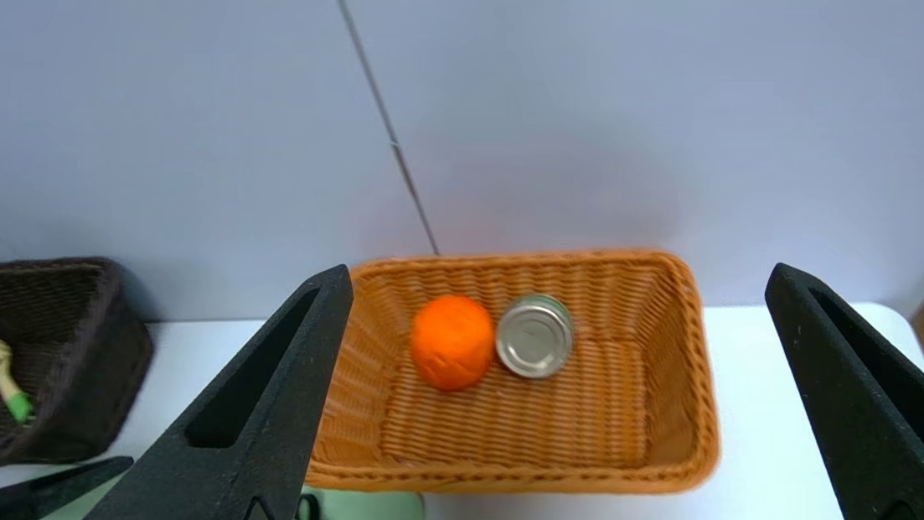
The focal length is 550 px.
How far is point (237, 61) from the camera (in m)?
0.340
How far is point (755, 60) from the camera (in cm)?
32.2
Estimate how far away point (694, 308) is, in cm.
39.9
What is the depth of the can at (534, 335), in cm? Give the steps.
Physical size: about 6.9 cm
Endpoints: (534, 293), (534, 377)
Size in the image = 377 - 293 = 84 px
Depth = focal length * physical size / size in the image = 550 * 6.9 / 84 = 45.2 cm
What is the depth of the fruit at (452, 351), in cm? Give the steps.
Physical size: about 7.8 cm
Endpoints: (452, 295), (452, 389)
Size in the image = 389 - 295 = 94 px
Depth = focal length * physical size / size in the image = 550 * 7.8 / 94 = 45.6 cm
